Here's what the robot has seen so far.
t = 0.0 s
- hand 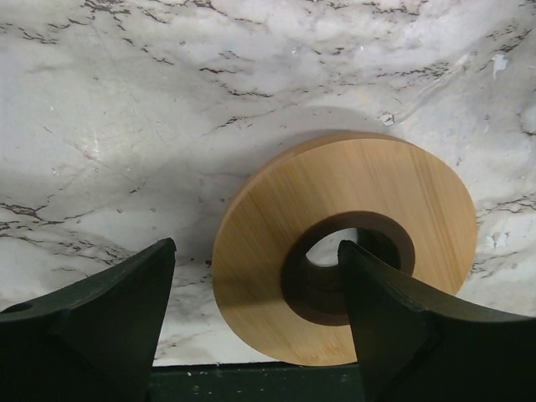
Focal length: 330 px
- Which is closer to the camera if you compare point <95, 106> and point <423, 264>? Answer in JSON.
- {"estimate": "point <95, 106>"}
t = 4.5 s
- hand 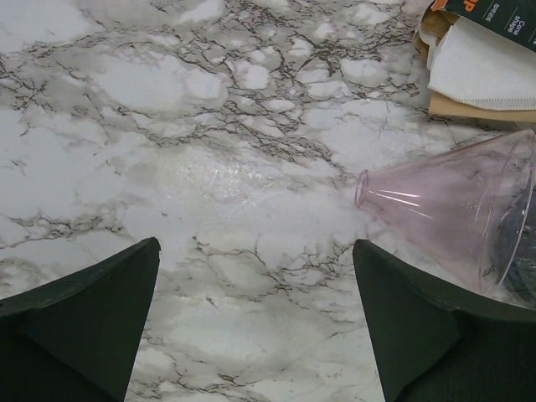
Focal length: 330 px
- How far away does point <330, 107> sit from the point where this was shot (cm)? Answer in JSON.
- {"estimate_cm": 27.5}
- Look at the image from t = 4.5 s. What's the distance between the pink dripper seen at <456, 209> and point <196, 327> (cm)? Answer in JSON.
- {"estimate_cm": 24.0}
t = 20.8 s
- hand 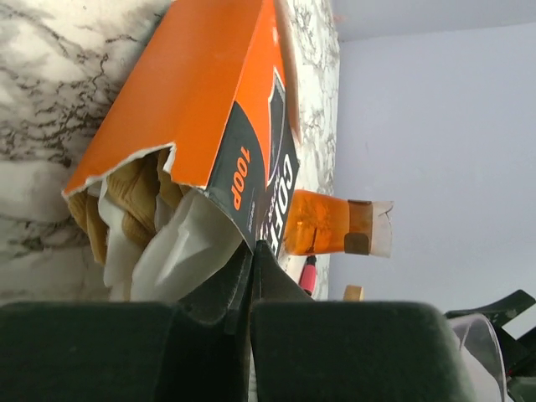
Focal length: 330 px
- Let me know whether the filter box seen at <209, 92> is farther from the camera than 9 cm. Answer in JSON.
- {"estimate": true}
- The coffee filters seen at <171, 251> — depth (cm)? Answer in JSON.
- {"estimate_cm": 10.8}
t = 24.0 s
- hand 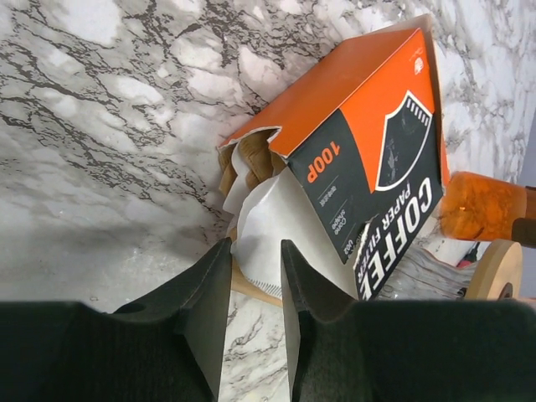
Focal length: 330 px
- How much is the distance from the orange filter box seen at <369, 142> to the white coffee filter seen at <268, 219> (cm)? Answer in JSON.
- {"estimate_cm": 7.0}
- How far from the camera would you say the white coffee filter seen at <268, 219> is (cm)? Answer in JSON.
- {"estimate_cm": 14.8}
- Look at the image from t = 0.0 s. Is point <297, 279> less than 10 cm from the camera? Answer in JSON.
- {"estimate": false}
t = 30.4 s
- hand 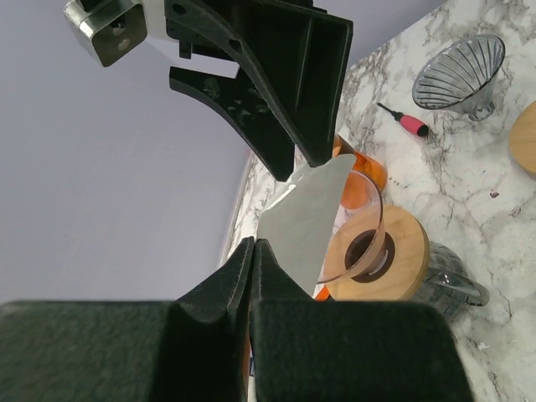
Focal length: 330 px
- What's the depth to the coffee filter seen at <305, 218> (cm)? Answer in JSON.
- {"estimate_cm": 16.6}
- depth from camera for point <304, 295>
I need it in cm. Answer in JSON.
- {"estimate_cm": 8.6}
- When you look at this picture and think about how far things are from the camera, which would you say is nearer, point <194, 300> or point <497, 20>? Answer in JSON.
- {"estimate": "point <194, 300>"}
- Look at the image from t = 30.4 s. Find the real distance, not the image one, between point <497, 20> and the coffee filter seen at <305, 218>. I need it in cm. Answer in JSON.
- {"estimate_cm": 56.1}
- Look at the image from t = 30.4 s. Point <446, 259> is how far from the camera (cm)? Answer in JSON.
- {"estimate_cm": 35.2}
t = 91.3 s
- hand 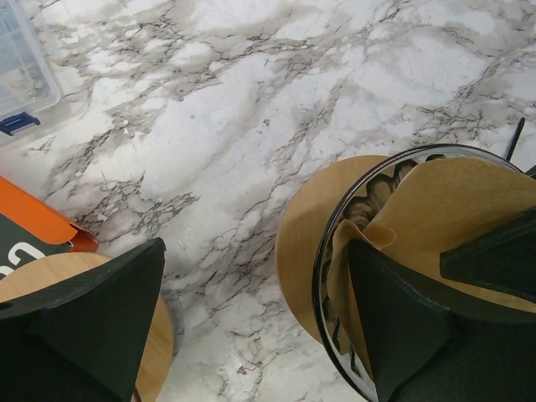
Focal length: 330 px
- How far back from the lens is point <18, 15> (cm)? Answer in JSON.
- {"estimate_cm": 30.9}
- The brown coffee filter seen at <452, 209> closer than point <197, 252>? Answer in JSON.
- {"estimate": true}
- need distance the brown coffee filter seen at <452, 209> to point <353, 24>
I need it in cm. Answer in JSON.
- {"estimate_cm": 31.1}
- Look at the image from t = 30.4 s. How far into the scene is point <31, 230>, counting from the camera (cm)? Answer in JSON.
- {"estimate_cm": 55.9}
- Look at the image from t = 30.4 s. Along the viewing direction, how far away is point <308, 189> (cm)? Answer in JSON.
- {"estimate_cm": 16.5}
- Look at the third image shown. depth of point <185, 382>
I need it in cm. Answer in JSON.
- {"estimate_cm": 4.2}
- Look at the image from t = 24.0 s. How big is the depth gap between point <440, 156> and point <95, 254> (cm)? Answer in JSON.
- {"estimate_cm": 9.5}
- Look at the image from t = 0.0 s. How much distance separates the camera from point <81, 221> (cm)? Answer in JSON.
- {"estimate_cm": 14.7}
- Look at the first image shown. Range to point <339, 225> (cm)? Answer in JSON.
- {"estimate_cm": 13.4}
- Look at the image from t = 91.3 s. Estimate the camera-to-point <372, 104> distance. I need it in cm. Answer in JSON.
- {"estimate_cm": 35.5}
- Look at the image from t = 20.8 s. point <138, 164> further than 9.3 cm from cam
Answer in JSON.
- {"estimate": true}
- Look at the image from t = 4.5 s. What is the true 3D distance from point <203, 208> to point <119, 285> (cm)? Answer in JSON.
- {"estimate_cm": 17.2}
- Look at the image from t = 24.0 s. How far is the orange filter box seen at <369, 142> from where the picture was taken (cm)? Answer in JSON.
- {"estimate_cm": 17.3}
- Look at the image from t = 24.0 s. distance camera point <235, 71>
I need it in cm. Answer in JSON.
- {"estimate_cm": 17.6}
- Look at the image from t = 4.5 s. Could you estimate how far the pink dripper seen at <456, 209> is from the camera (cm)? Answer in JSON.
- {"estimate_cm": 27.1}
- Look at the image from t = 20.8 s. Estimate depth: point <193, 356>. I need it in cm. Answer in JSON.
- {"estimate_cm": 4.4}
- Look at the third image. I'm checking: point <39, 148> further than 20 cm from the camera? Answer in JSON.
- {"estimate": false}
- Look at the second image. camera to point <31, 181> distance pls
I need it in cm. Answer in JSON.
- {"estimate_cm": 28.6}
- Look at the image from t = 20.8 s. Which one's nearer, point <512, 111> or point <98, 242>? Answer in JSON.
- {"estimate": "point <98, 242>"}
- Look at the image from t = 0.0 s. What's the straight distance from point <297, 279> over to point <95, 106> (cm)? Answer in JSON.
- {"estimate_cm": 10.9}
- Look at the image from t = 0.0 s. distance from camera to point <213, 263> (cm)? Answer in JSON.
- {"estimate_cm": 13.5}
